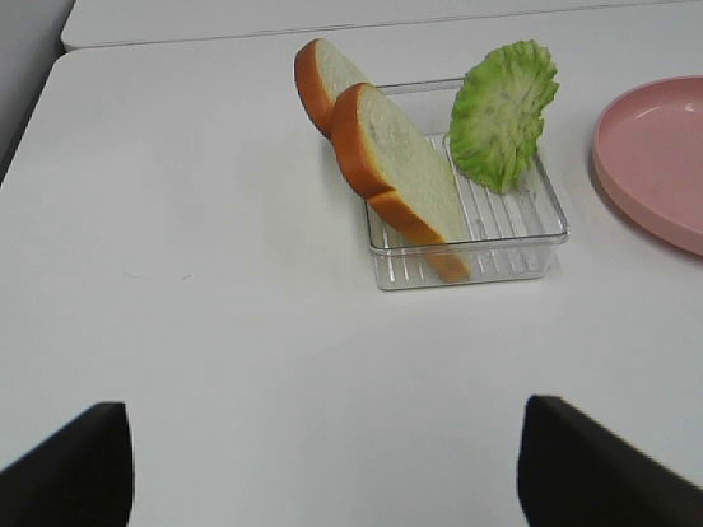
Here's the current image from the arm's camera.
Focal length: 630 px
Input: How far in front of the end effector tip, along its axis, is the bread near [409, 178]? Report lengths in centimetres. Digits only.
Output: 32.0
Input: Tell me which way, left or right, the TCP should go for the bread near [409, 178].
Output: right
